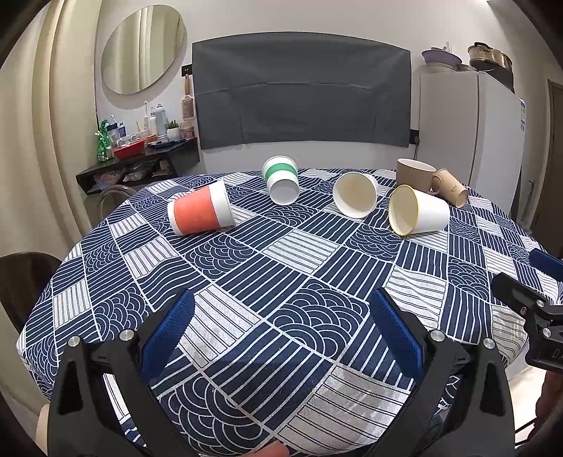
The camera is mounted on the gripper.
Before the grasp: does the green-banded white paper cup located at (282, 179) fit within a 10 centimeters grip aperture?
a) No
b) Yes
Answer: b
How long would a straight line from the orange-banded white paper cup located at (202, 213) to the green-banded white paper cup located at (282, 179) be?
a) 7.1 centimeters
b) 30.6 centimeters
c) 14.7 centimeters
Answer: c
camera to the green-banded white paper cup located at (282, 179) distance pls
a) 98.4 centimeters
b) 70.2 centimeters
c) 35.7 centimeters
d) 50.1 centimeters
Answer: c
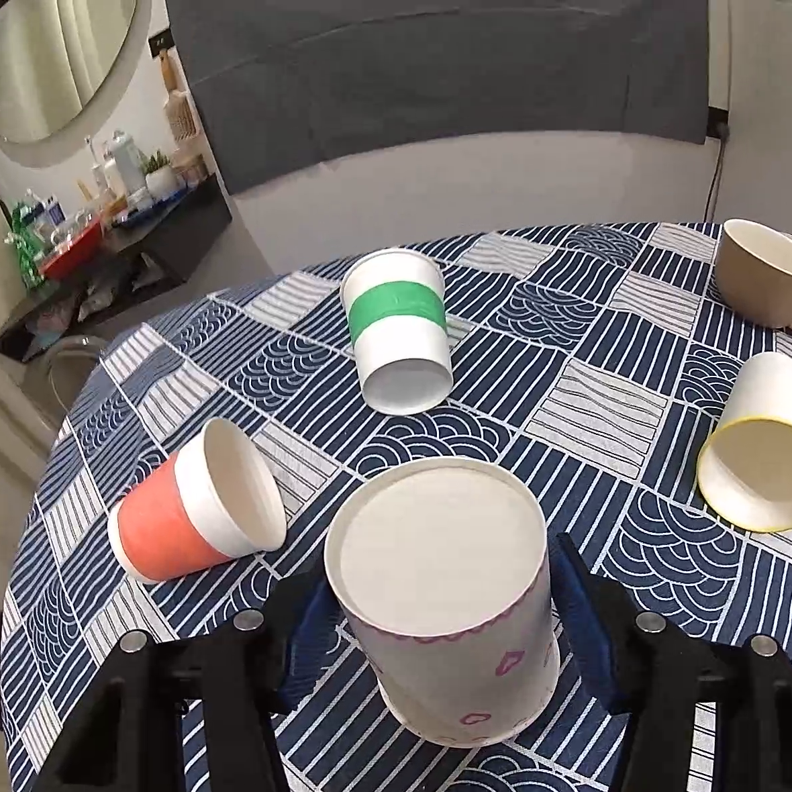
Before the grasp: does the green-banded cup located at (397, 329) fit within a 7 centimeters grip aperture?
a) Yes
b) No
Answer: a
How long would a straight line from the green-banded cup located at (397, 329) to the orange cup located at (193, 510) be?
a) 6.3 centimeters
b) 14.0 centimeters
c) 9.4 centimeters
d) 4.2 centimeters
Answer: b
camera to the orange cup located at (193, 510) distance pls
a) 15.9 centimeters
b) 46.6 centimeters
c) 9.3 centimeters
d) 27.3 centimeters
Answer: a
